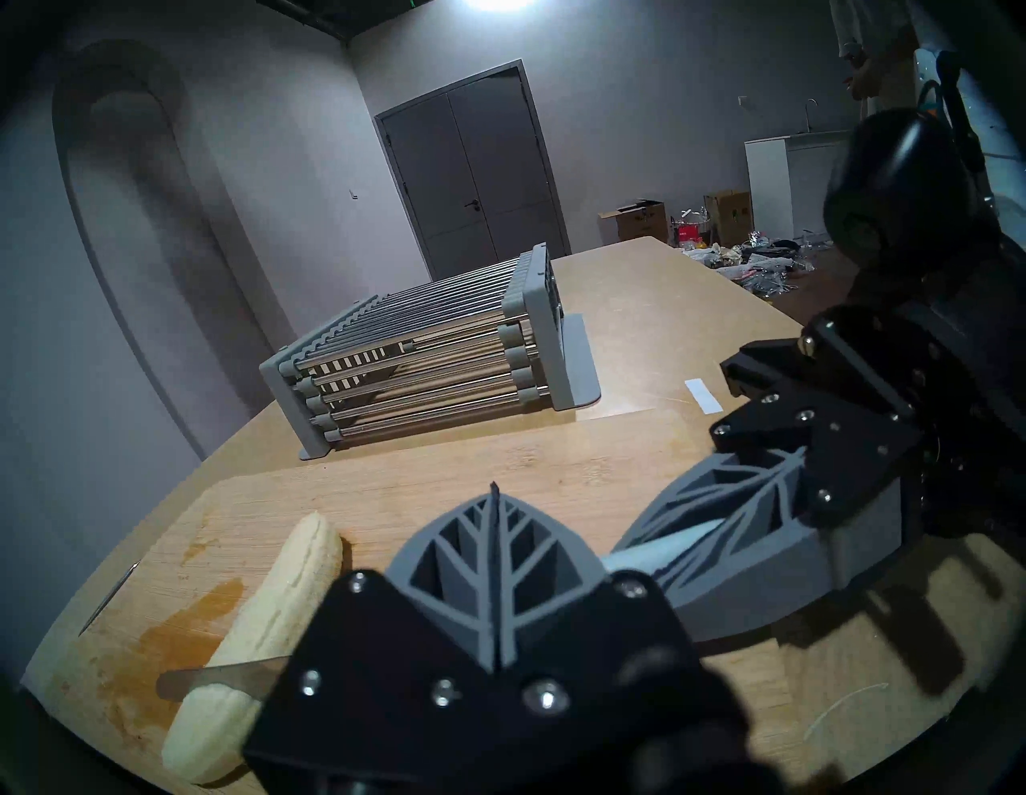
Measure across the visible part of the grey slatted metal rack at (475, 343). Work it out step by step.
True size ≈ 31.6 cm
Edges: (283, 411), (582, 318)
Size in the image = √((582 − 283)² + (411 − 318)²) = 313 px
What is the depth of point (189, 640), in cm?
15.2
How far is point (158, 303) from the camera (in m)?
1.375
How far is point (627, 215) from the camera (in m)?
3.194
